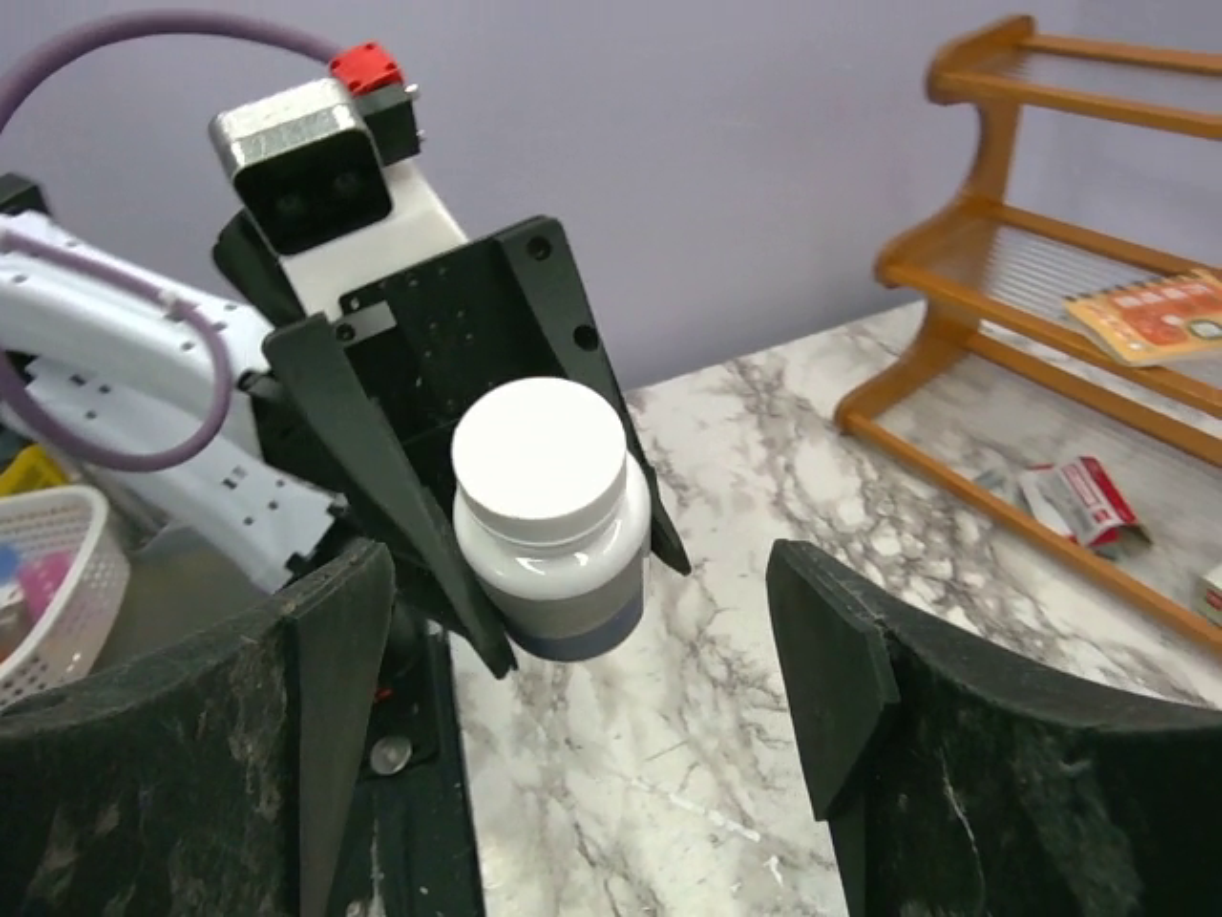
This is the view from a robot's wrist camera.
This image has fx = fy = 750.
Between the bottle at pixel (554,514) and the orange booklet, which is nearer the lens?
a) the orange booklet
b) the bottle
b) the bottle
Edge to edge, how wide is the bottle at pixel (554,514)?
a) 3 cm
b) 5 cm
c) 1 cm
b) 5 cm
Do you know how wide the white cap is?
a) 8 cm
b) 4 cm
b) 4 cm
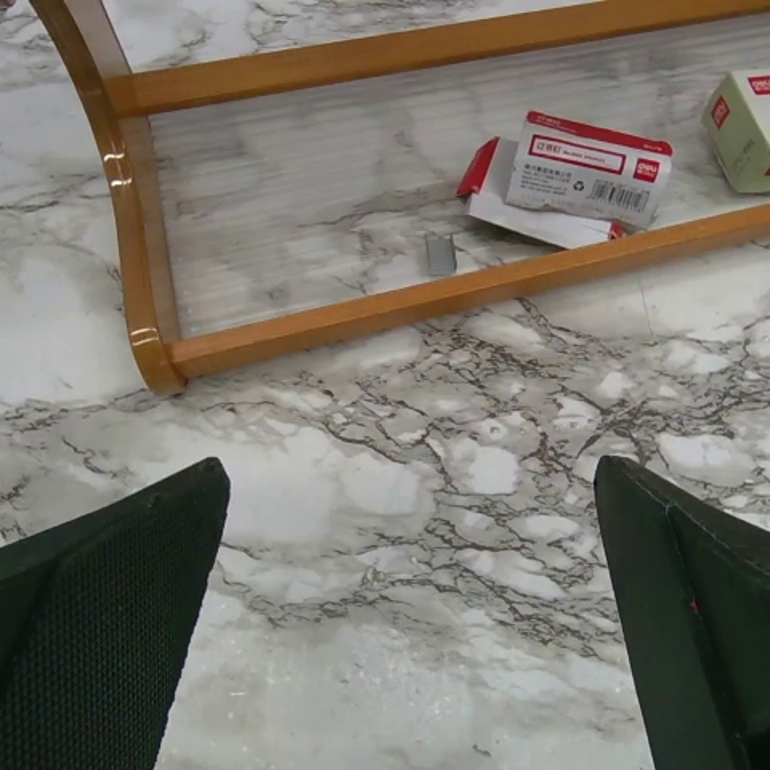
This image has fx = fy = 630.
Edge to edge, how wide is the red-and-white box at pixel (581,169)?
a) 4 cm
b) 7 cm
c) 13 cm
a) 4 cm
